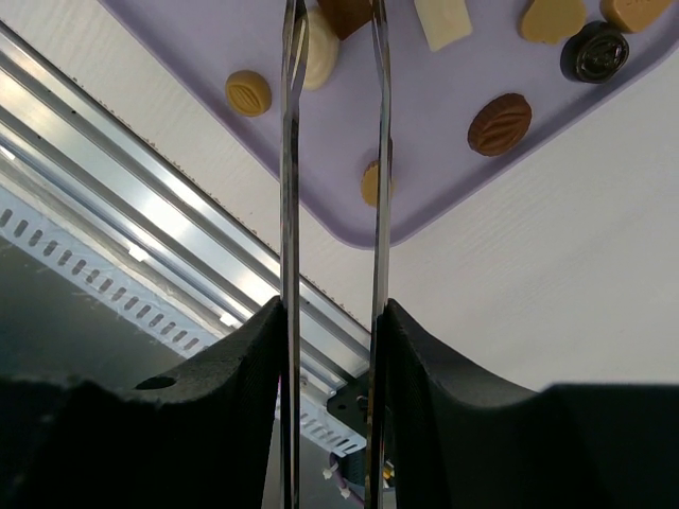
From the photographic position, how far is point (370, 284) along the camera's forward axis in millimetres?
297

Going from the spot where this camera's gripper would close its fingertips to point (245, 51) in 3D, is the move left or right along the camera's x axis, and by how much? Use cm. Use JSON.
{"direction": "left", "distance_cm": 4.7}

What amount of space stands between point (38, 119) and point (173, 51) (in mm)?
98

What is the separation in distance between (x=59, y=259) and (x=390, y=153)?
0.244 metres

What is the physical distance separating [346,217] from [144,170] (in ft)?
0.425

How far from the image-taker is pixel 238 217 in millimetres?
274

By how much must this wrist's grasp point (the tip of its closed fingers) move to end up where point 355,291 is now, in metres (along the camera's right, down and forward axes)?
(0.014, 0.009, 0.152)

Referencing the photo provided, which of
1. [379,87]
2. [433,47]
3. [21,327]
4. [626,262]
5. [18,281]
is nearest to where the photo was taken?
[433,47]

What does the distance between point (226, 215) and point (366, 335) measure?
139 mm

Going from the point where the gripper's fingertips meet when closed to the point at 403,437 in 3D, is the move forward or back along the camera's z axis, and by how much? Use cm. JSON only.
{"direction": "back", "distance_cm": 6.1}

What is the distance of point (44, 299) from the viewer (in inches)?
12.35

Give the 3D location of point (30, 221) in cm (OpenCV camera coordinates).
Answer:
(-21.1, -2.2, 27.9)

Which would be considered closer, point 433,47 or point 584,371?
point 433,47

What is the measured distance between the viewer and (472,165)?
0.799 feet

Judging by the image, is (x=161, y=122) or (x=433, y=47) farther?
(x=161, y=122)

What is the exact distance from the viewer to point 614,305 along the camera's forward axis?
0.297m

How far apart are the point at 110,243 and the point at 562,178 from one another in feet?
0.978

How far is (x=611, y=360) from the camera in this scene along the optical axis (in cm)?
32.6

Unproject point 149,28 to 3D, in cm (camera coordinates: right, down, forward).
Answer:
(-9.9, -11.7, 21.2)

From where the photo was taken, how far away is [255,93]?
0.216m

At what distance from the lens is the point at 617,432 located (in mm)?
32

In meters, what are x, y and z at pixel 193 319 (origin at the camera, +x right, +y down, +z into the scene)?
(-0.114, 0.051, 0.320)

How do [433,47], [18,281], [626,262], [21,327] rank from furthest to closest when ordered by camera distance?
[21,327], [18,281], [626,262], [433,47]

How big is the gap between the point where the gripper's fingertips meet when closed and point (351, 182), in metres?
0.121

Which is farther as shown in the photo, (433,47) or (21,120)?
(21,120)

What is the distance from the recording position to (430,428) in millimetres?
64

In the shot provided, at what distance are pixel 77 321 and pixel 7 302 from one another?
0.173 ft
